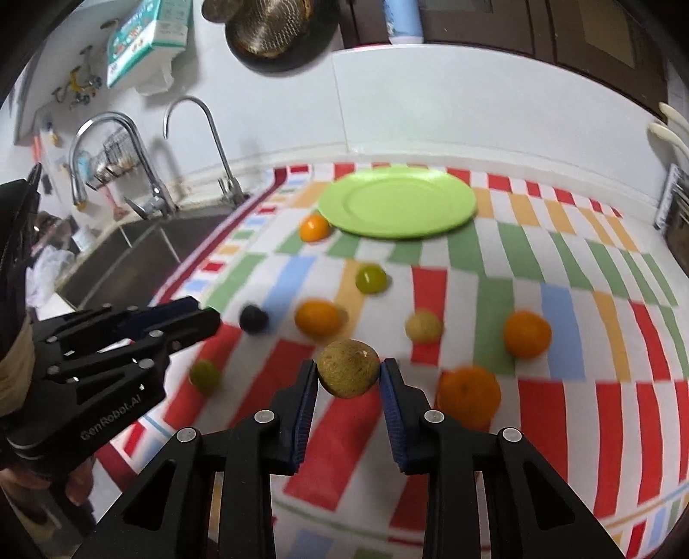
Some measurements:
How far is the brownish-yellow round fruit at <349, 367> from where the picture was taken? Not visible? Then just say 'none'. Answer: The camera is separated from the brownish-yellow round fruit at <349, 367> by 4.3 inches.
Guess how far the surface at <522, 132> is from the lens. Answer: The estimated depth of the surface at <522, 132> from the camera is 12.5 inches.
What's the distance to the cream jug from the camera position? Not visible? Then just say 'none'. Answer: none
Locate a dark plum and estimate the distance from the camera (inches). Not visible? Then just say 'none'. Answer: <253, 318>, 8.6 inches
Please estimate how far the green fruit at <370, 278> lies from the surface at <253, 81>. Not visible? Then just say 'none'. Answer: The actual distance between the green fruit at <370, 278> and the surface at <253, 81> is close to 18.8 inches.
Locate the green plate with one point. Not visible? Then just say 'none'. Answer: <398, 201>
